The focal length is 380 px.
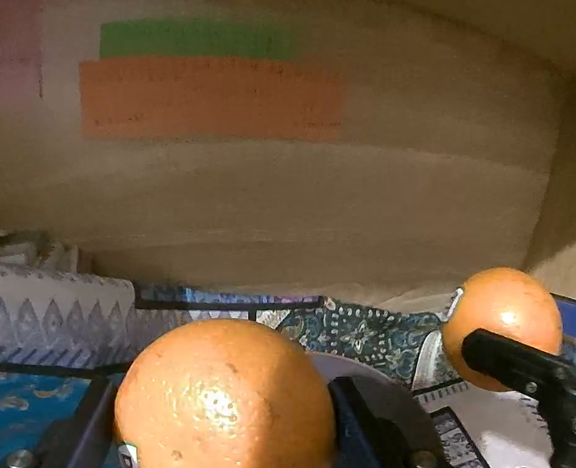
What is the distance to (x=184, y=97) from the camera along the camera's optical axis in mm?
259

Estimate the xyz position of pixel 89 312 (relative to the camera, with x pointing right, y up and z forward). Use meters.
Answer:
(-0.117, -0.045, 0.201)

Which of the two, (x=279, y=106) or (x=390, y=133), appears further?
(x=390, y=133)

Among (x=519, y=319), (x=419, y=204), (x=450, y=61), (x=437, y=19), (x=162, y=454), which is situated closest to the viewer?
(x=162, y=454)

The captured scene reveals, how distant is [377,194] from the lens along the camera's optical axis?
0.34 metres

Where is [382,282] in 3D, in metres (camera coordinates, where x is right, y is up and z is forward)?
(0.100, -0.048, 0.391)

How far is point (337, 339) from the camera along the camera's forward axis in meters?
0.37

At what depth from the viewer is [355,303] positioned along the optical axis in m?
0.39

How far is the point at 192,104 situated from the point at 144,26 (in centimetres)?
7.0

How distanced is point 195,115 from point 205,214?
8.0cm

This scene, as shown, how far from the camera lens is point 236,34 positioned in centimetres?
25.1

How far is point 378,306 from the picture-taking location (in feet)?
1.30

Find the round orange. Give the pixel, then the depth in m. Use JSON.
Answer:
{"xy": [226, 426], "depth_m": 0.075}

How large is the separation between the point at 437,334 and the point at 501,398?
11.3cm

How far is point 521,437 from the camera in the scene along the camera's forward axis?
0.27 metres

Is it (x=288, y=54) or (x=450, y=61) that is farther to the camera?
(x=450, y=61)

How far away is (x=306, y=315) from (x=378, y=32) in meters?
0.26

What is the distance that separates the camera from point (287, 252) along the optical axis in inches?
13.38
